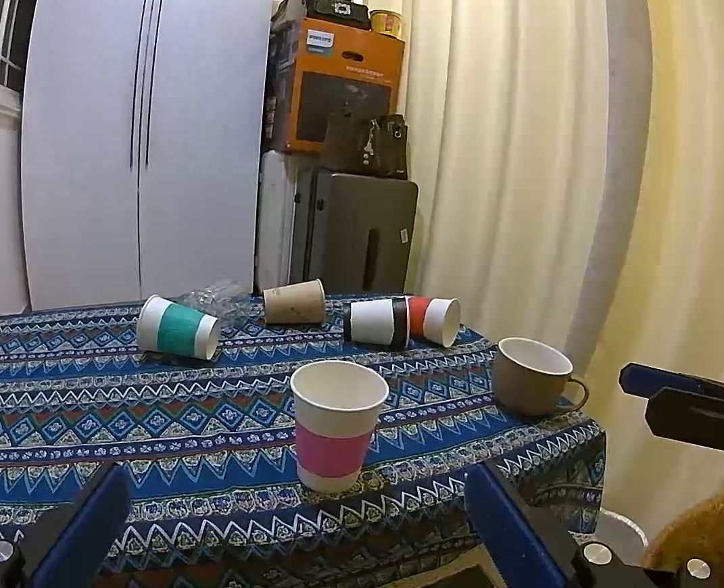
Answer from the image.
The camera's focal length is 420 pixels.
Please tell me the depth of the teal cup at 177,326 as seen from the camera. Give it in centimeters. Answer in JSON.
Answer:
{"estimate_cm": 46}
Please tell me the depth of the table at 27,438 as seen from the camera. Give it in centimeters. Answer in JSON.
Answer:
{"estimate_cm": 28}
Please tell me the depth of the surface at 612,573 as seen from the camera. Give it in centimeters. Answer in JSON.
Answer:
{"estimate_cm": 6}
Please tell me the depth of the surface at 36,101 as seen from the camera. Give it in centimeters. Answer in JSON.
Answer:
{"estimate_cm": 113}
